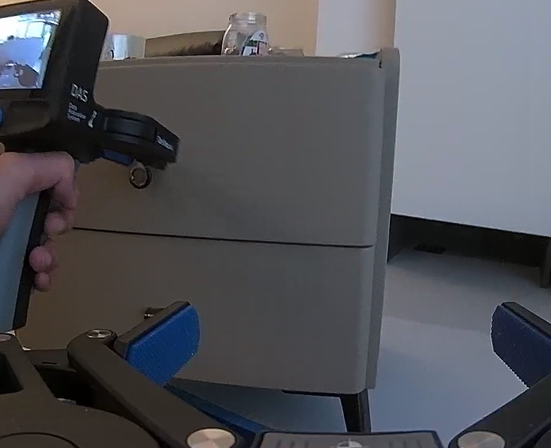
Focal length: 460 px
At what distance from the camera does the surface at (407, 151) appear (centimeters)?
111.6cm
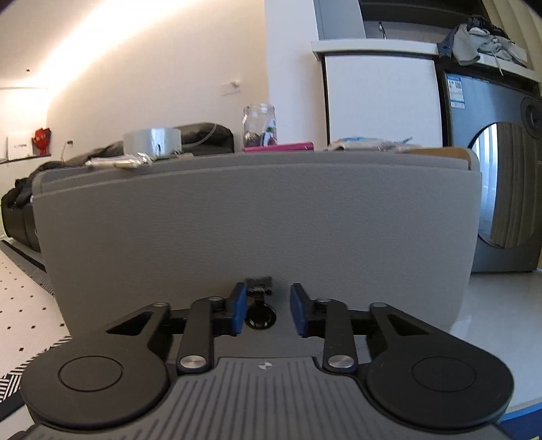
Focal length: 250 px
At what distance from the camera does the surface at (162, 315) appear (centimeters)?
9.1cm
